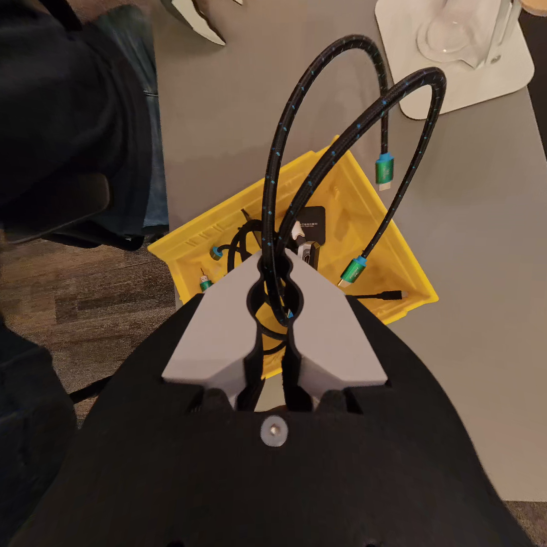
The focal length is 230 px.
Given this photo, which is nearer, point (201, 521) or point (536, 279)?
point (201, 521)

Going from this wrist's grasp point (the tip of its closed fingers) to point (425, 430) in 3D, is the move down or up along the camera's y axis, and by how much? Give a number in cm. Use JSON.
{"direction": "down", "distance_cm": 5.2}

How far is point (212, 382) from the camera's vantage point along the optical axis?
0.063m

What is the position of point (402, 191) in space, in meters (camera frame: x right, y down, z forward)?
(0.109, -0.069, 0.194)

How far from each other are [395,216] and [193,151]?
36.8 centimetres

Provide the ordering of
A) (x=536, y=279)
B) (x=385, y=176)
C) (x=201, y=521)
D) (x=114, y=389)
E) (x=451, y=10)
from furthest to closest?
(x=451, y=10) > (x=536, y=279) > (x=385, y=176) > (x=114, y=389) > (x=201, y=521)

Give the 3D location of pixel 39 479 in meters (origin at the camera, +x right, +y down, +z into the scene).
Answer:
(-0.148, 0.130, 0.145)

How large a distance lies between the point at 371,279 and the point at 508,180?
0.223 m

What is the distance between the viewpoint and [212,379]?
6.4cm

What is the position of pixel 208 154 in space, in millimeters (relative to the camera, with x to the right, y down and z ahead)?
(-117, -216, 417)

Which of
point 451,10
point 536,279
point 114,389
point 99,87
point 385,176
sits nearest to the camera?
point 114,389

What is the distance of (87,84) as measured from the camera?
403 millimetres

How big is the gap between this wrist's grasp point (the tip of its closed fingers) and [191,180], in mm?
344

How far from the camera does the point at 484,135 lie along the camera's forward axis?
324mm

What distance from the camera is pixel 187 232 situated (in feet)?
1.013

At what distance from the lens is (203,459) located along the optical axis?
0.045 meters

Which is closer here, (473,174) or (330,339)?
(330,339)

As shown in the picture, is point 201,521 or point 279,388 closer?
point 201,521

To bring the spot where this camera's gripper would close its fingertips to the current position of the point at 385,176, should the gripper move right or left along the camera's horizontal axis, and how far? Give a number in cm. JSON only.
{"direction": "right", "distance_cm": 9.4}

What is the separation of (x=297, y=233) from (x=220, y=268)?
169mm

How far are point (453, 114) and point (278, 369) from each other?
0.433 meters

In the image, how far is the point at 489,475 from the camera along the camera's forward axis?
0.290 meters

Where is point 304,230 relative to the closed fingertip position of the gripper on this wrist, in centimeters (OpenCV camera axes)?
(4.8, -5.2, 20.0)

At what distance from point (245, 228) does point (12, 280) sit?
1.969 meters

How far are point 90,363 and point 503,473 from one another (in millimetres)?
1654

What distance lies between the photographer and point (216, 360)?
0.225ft

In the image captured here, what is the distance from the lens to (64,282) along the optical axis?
1.360m
